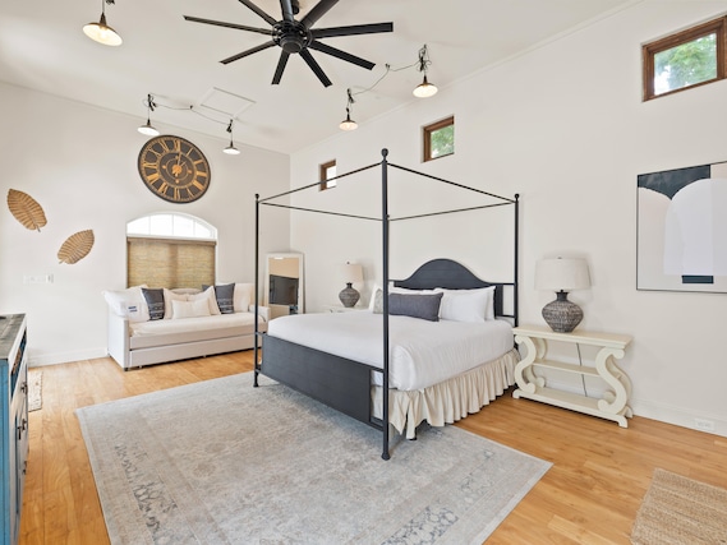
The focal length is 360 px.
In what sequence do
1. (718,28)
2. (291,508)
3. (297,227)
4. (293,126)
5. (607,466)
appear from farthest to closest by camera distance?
1. (297,227)
2. (293,126)
3. (718,28)
4. (607,466)
5. (291,508)

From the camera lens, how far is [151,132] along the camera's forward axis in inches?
169

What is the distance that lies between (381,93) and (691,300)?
372cm

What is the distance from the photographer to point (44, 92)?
168 inches

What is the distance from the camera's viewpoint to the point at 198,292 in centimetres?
532

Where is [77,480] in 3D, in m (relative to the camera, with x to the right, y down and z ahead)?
(-1.66, 1.21, 2.00)

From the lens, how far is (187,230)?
553 cm

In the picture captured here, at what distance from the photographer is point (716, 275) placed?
2.69 meters

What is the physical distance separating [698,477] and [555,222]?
213cm

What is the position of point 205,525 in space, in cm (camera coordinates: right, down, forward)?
(-76, 121, 167)

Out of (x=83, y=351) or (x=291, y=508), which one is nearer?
(x=291, y=508)

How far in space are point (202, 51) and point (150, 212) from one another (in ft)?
8.46

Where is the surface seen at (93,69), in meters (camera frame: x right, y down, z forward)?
(-2.94, -2.22, 3.77)

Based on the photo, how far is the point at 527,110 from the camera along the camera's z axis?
144 inches

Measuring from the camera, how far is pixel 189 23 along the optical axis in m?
3.10

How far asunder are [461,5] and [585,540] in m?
3.65

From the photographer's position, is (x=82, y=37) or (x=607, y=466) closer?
(x=607, y=466)

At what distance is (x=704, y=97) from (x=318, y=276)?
196 inches

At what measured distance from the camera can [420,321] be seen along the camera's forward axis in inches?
140

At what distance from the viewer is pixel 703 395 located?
109 inches

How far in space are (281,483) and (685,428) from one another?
9.88ft

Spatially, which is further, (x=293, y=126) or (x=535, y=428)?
(x=293, y=126)

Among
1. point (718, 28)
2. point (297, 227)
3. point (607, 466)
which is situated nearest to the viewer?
point (607, 466)
